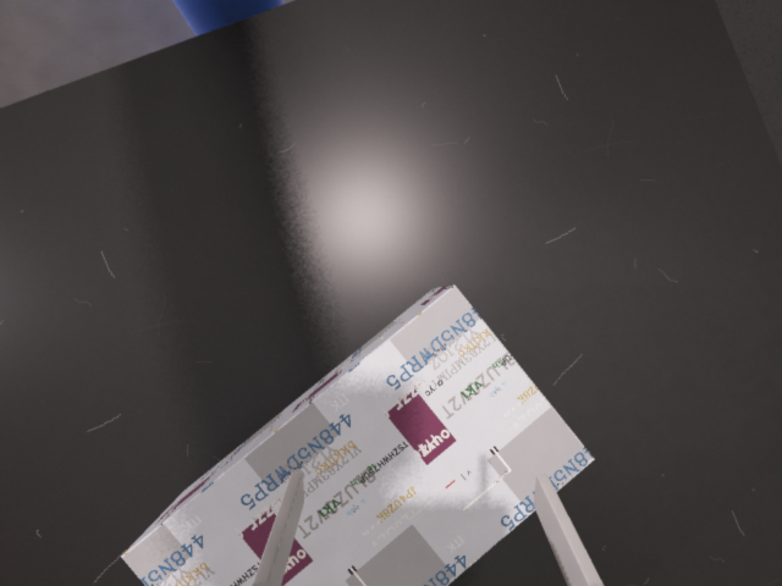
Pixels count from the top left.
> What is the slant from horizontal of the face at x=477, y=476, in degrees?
0 degrees
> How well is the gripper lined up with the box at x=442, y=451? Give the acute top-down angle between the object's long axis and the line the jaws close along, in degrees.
39 degrees
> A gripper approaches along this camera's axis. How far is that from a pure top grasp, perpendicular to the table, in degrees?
3 degrees
